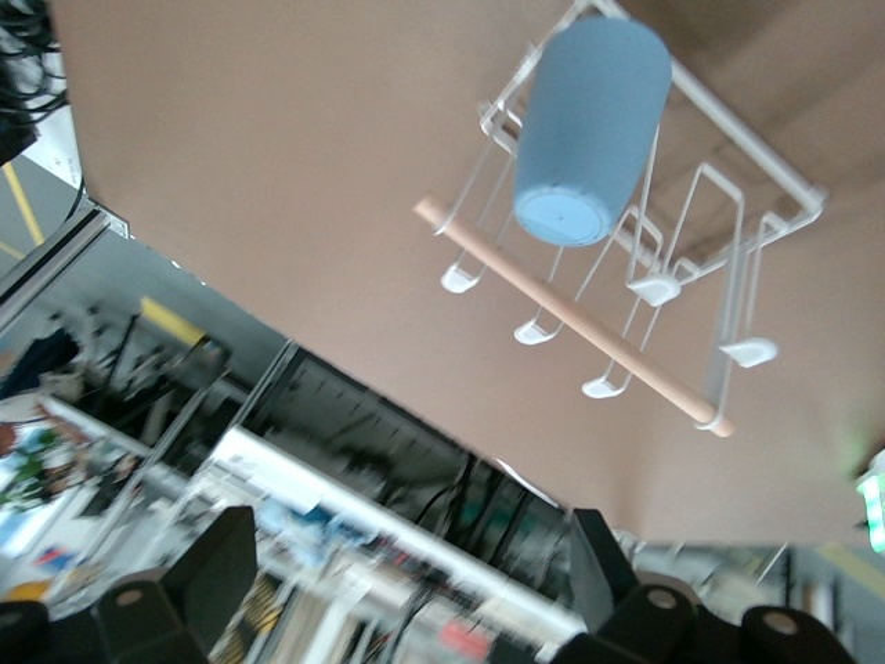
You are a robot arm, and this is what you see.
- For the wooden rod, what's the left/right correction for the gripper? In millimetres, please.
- right: 108mm
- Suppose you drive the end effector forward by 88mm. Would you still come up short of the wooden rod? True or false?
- true
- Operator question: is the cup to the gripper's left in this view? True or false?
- false
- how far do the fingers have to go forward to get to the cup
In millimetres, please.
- 115mm
